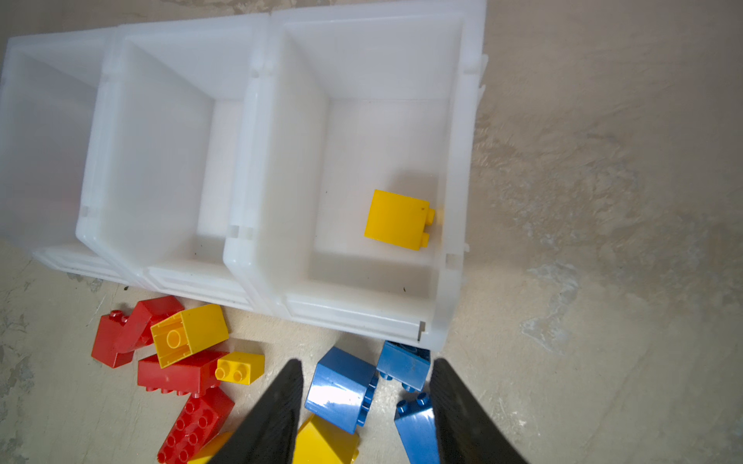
What offset, measured in the gripper's frame, separates the fingertips from the small blue brick at pixel [344, 381] (centimeters)?
Answer:
1.4 left, 8.2 down, 5.5 forward
Which one's closer to the fingers, the yellow brick at pixel [241, 368] or the yellow lego at pixel [401, 215]?
Answer:
yellow lego
